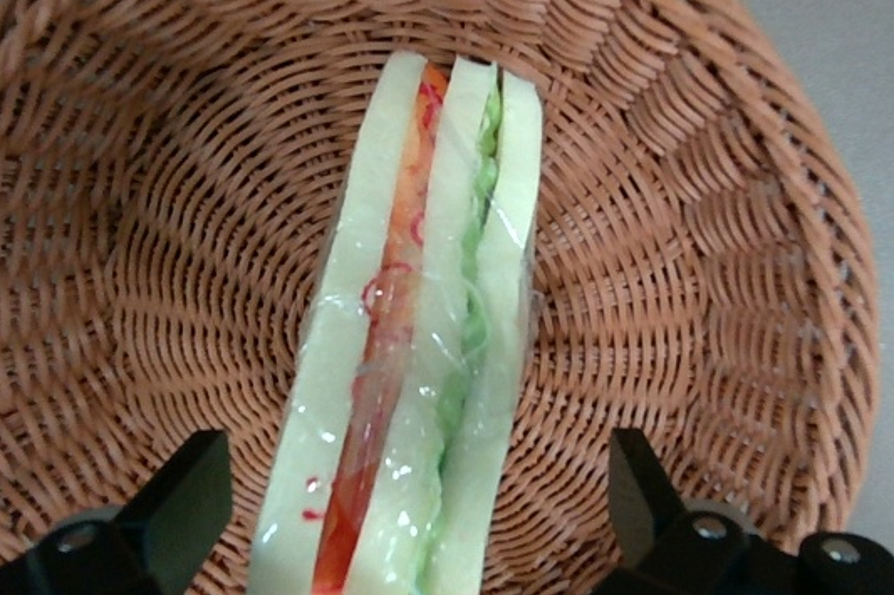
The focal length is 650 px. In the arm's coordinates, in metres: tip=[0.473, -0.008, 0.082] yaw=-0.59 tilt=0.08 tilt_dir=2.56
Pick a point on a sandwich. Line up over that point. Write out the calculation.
Sandwich: pixel (418, 376)
Where the gripper would land: (454, 439)
Error right in the image: about -0.004 m
Error up in the image: about 0.025 m
Image right, in the arm's axes = (cos(yaw), sin(yaw)) = (cos(-0.59), sin(-0.59)) = (0.831, -0.556)
Image up, in the arm's axes = (-sin(yaw), cos(yaw)) = (0.556, 0.831)
Move = error right * image right + error up * image up = -0.004 * (0.831, -0.556) + 0.025 * (0.556, 0.831) = (0.011, 0.023) m
Target = tip + move = (0.473, -0.008) + (0.011, 0.023) = (0.484, 0.015) m
Length of the move = sqrt(0.011^2 + 0.023^2) = 0.025 m
Lined up before the move (within 0.02 m)? 0.025 >= 0.02, so no
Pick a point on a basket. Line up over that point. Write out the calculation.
Basket: pixel (666, 156)
Where the gripper would land: (454, 439)
Error right in the image: about 0.060 m
Error up in the image: about 0.067 m
Image right, in the arm's axes = (cos(yaw), sin(yaw)) = (cos(-0.59), sin(-0.59)) = (0.831, -0.556)
Image up, in the arm's axes = (-sin(yaw), cos(yaw)) = (0.556, 0.831)
Move = error right * image right + error up * image up = 0.060 * (0.831, -0.556) + 0.067 * (0.556, 0.831) = (0.087, 0.022) m
Target = tip + move = (0.473, -0.008) + (0.087, 0.022) = (0.560, 0.014) m
Length of the move = sqrt(0.087^2 + 0.022^2) = 0.090 m
Lined up before the move (within 0.02 m)? 0.090 >= 0.02, so no
